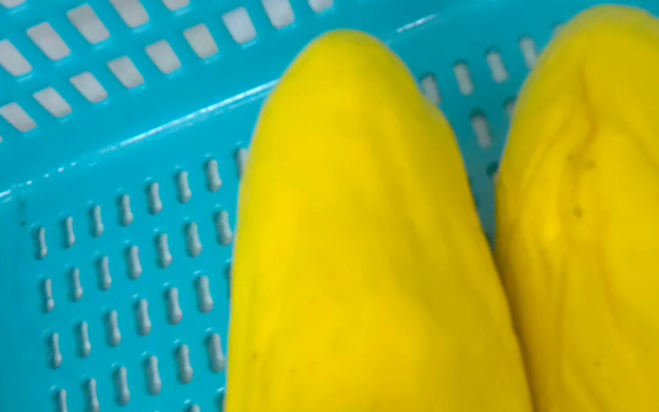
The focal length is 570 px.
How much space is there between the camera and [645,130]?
0.291ft

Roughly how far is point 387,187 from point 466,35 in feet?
0.28

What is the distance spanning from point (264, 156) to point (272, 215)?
0.48 inches

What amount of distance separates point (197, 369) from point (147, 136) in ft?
0.22

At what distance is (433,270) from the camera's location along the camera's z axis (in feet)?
0.27

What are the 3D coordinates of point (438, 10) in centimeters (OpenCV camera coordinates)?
(3.1, -4.8, 16.1)

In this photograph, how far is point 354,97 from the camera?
0.317ft

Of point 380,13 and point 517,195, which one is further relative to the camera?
point 380,13

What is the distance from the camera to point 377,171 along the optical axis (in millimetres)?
88

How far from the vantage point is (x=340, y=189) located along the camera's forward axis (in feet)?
0.28

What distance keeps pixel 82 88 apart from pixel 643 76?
0.444 ft

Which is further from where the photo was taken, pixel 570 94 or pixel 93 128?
pixel 93 128

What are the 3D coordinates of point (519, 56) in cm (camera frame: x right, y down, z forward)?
(5.0, -3.5, 15.1)

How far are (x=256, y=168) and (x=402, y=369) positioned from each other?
0.04 m

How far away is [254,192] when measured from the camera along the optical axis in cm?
9.7

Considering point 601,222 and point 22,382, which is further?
point 22,382

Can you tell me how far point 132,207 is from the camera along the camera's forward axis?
171 mm

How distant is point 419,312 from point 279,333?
0.79 inches

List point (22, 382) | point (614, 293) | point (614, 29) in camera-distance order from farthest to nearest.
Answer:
point (22, 382) > point (614, 29) > point (614, 293)

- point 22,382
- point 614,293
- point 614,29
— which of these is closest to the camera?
point 614,293

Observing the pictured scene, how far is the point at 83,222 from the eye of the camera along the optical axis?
17.3cm

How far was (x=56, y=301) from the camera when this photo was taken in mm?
166

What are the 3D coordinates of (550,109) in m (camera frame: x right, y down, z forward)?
(0.039, -0.015, 0.099)
